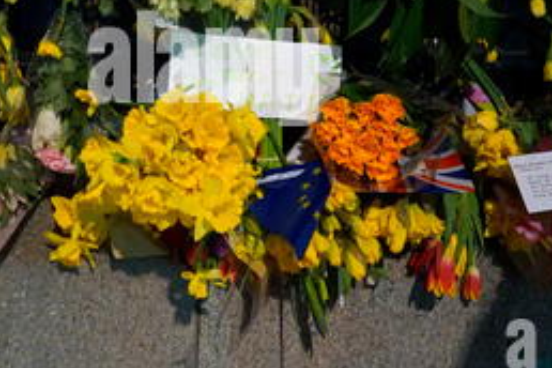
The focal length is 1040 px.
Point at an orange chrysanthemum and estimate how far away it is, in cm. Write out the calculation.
Location: (364, 138)
Edge pixels: (313, 138), (418, 140)
Size in pixels = sqrt((418 - 313)^2 + (140 - 138)^2) = 105 px
Real size: about 14.7 cm
Distance = focal length * real size / size in pixels = 1040 * 14.7 / 105 = 145.6 cm
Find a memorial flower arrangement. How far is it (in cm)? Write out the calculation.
Location: (163, 176)
Edge pixels: (48, 234), (262, 127)
Size in pixels = sqrt((262 - 48)^2 + (234 - 127)^2) = 239 px
Real size: about 32.0 cm
Distance = focal length * real size / size in pixels = 1040 * 32.0 / 239 = 139.2 cm
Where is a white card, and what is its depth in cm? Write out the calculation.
Location: (257, 73)
Edge pixels: (170, 60), (339, 86)
Size in pixels = sqrt((339 - 170)^2 + (86 - 60)^2) = 171 px
Real size: about 24.7 cm
Distance = focal length * real size / size in pixels = 1040 * 24.7 / 171 = 150.2 cm
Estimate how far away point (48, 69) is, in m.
1.52
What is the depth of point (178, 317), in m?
1.53
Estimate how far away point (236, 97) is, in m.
1.49
